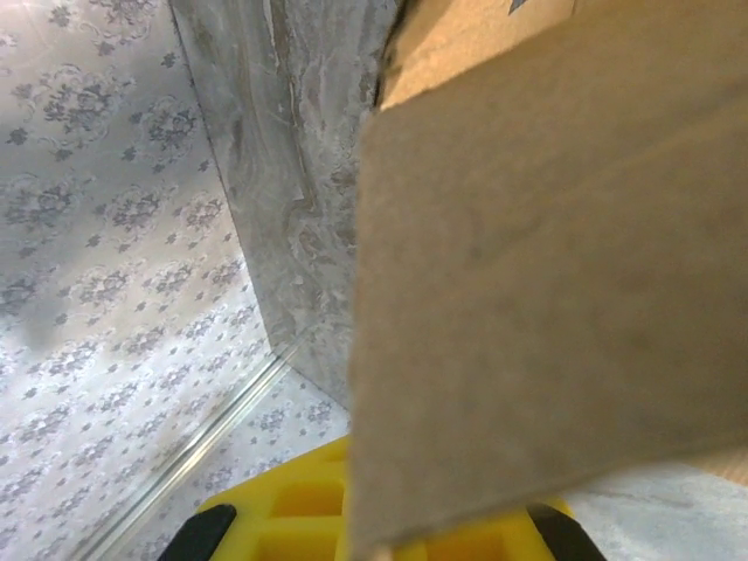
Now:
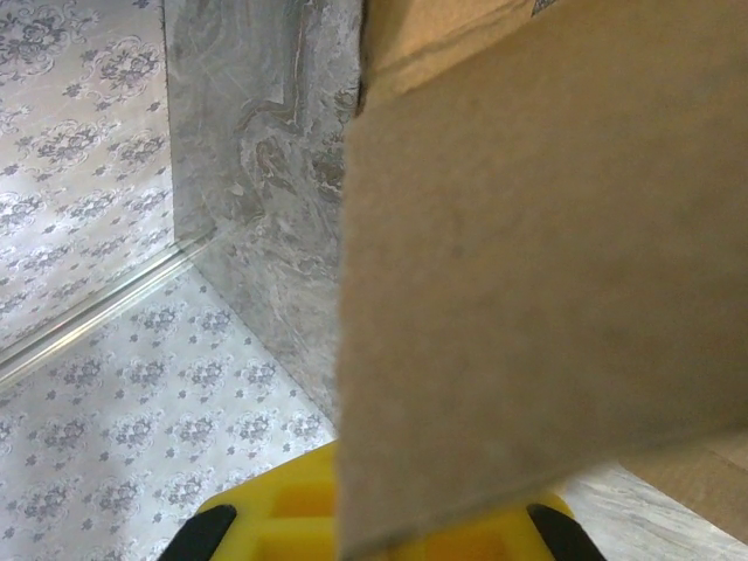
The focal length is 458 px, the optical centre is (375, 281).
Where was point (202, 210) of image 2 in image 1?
[284, 313]
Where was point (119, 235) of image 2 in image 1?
[225, 349]
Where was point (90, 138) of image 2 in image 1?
[188, 271]
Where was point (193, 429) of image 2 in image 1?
hidden
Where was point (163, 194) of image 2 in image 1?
[251, 308]
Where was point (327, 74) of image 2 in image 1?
[321, 164]
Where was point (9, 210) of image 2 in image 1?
[144, 339]
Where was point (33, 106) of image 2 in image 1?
[149, 256]
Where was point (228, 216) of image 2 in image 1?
[300, 306]
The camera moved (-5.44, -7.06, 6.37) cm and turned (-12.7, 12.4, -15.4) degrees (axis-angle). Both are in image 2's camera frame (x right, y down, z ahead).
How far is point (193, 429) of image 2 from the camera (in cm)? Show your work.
Match in image 1: hidden, so can't triangulate
Estimated depth: about 70.0 cm
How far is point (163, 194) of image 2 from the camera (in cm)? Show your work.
Match in image 1: (251, 308)
Lens distortion: small
Corrected for the turn = (251, 308) rotated by (12.7, -12.4, 15.4) degrees = (144, 152)
Disparity in y = 152 - 194 = -42 px
Pixels from centre = 152 - 281 = -129 px
Depth = (focal length * move down - pixels from centre * move ahead) / disparity = (458 * (-7.06) - (-129) * 6.37) / (-42) = (-3233.48 - (-821.73)) / (-42) = -2411.75 / (-42) = 57.4 cm
